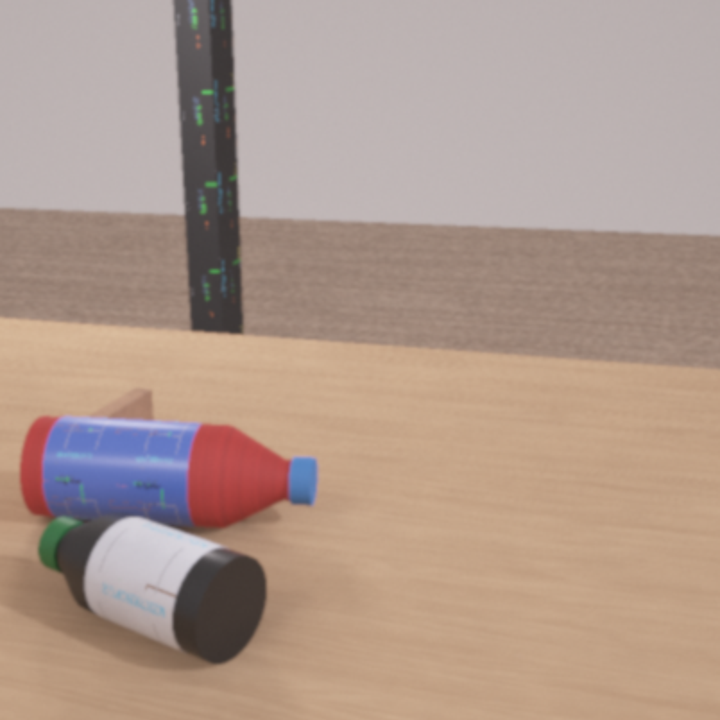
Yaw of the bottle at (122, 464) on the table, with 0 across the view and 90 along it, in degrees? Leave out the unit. 7
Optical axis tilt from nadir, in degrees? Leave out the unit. 73
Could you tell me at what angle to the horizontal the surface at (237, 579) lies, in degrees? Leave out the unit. 90
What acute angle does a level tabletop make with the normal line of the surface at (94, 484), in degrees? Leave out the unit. 7
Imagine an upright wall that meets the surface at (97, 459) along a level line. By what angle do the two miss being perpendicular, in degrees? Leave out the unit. 55
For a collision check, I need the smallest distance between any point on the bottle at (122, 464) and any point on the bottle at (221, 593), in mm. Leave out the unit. 46
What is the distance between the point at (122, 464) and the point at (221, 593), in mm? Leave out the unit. 157
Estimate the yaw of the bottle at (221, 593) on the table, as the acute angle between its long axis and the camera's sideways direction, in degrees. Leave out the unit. 33
